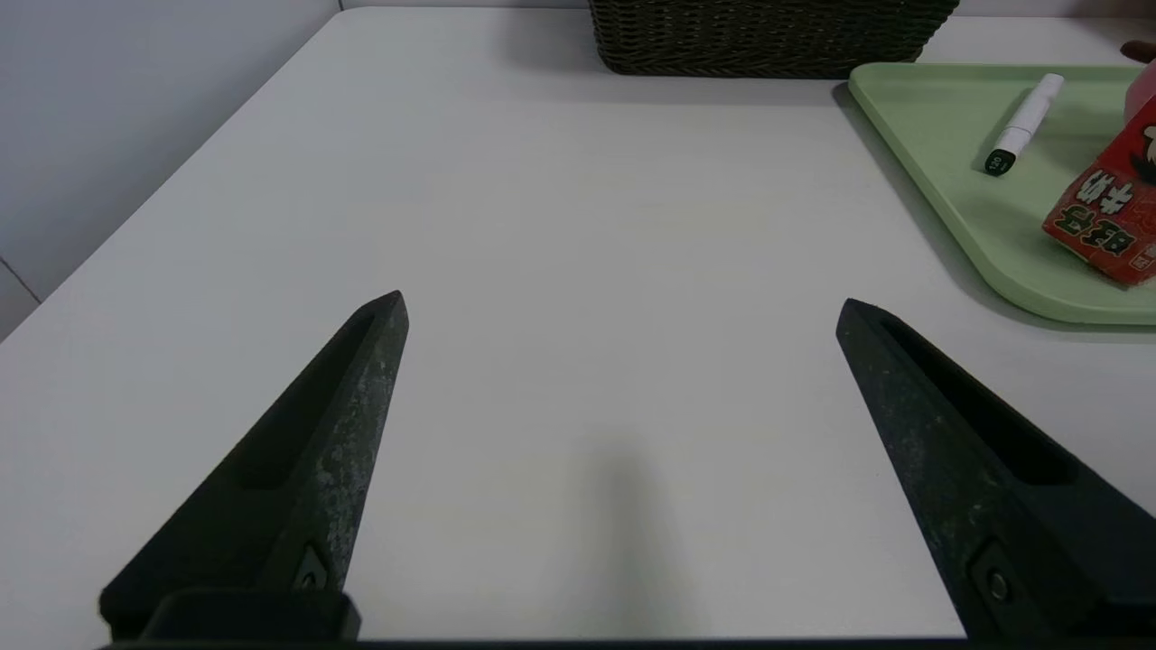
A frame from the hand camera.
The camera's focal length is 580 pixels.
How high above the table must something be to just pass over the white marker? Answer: 1.9 centimeters.
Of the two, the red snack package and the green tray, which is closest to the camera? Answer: The red snack package.
